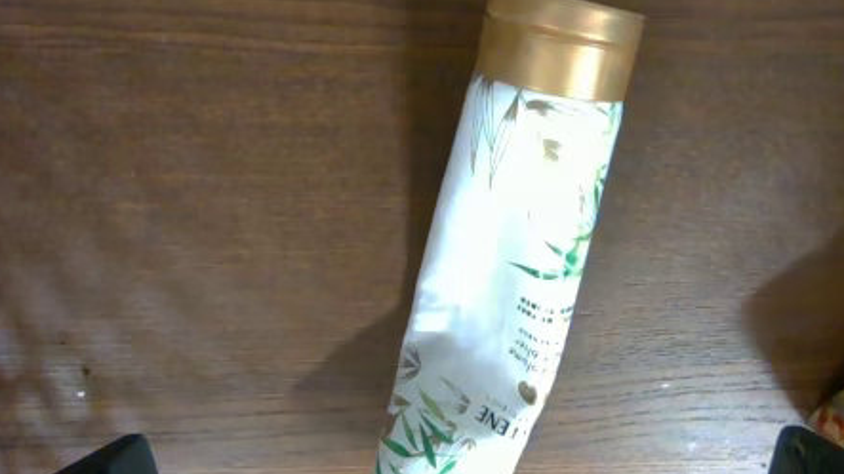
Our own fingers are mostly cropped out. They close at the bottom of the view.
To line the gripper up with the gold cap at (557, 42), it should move 25 mm to the right and 48 mm up.
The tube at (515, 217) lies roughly 108 mm from the fingertips.
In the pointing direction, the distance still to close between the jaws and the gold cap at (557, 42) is 107 mm.
